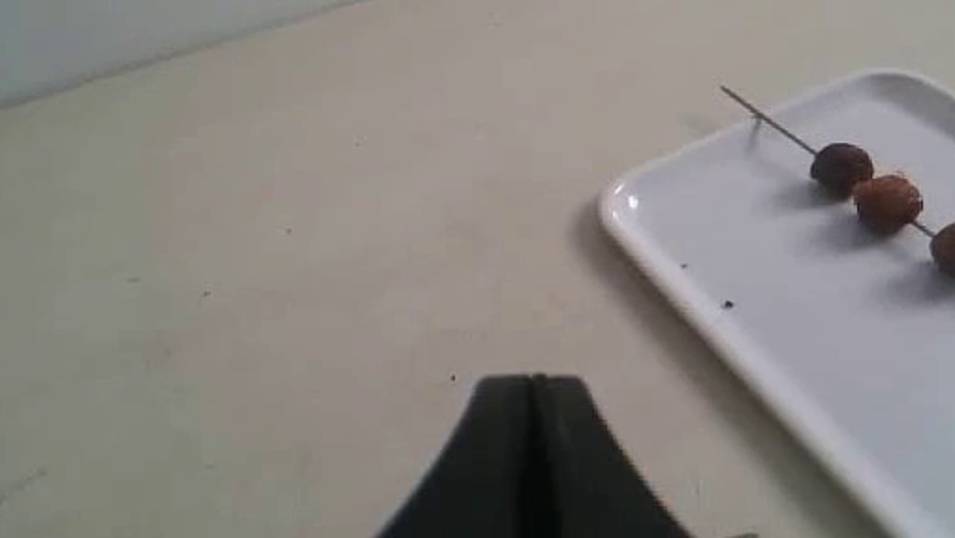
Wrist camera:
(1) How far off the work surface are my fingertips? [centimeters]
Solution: 20.2 cm.
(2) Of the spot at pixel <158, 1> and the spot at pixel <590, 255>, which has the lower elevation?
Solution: The spot at pixel <590, 255>.
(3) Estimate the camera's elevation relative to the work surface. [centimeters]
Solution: 30.2 cm.
